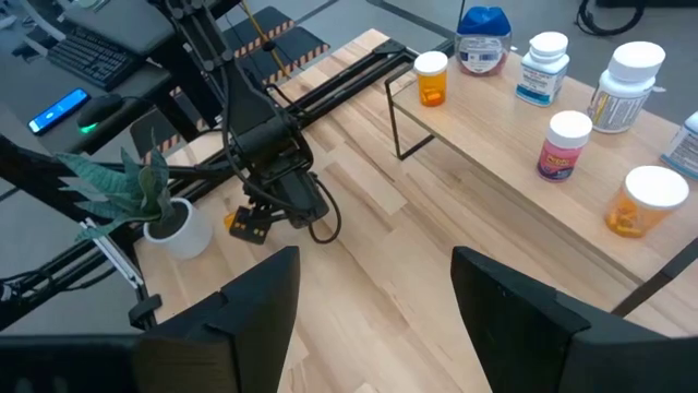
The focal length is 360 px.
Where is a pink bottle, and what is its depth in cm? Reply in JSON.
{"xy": [570, 123], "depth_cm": 36.0}
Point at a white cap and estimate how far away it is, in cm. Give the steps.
Position in the image: (638, 56)
Opposite edges: (636, 42), (636, 81)
Size in the image = 81 - 42 = 39 px
Actual size ≈ 4.1 cm
Depth = focal length × actual size / size in the image = 360 × 4.1 / 39 = 37.8 cm
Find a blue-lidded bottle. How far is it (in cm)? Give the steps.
Position in the image: (483, 36)
Opposite edges: (455, 41), (510, 41)
Size in the image = 510 - 455 = 55 px
Actual size ≈ 7.5 cm
Depth = focal length × actual size / size in the image = 360 × 7.5 / 55 = 49.1 cm
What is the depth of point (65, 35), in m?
1.244
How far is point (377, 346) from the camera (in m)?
0.498
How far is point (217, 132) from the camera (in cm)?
85.8
